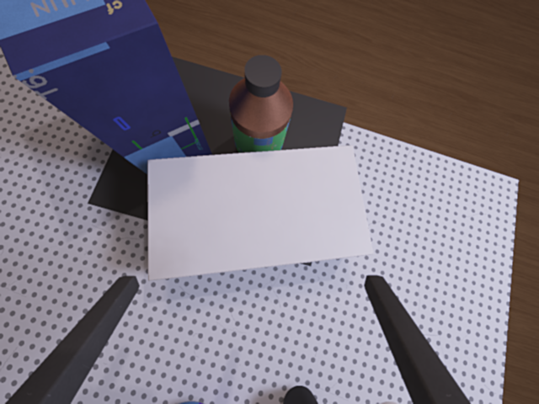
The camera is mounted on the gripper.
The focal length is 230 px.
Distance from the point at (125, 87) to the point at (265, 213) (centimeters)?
About 14.6cm
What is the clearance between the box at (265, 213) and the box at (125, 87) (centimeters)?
About 0.7cm
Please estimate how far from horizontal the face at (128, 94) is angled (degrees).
About 90°
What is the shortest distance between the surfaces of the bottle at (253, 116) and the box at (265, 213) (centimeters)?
About 1.0cm
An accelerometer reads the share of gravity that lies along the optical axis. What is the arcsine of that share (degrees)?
About 77°
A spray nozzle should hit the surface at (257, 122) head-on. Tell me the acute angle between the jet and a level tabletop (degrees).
About 35°
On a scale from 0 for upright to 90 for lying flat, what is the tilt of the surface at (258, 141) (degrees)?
About 0°
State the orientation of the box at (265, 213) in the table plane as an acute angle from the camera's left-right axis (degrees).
About 6°
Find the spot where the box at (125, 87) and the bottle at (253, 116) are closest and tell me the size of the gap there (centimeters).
About 3.2cm
